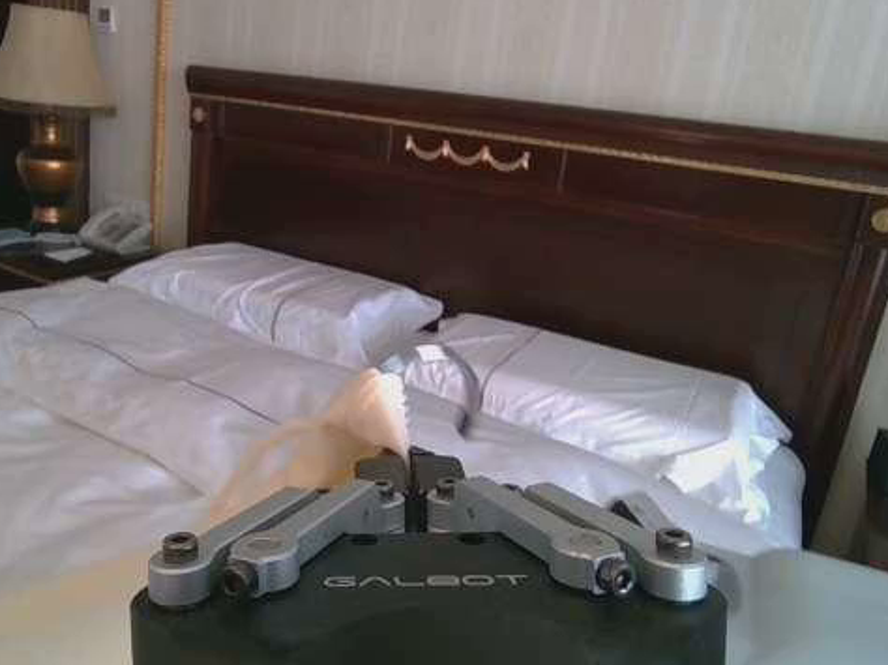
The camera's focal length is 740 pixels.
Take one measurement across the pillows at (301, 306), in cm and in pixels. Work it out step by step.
True size ~ 79.4 cm
Edge pixels: (140, 262), (411, 336)
Size in pixels = sqrt((411 - 140)**2 + (336 - 262)**2) = 281 px
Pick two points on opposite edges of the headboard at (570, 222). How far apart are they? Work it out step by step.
True size ~ 194.0 cm
Edge pixels: (188, 85), (876, 333)
Size in pixels = sqrt((876 - 188)**2 + (333 - 85)**2) = 731 px
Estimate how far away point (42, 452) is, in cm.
112.9
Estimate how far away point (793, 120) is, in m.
1.529
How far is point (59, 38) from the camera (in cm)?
232.4
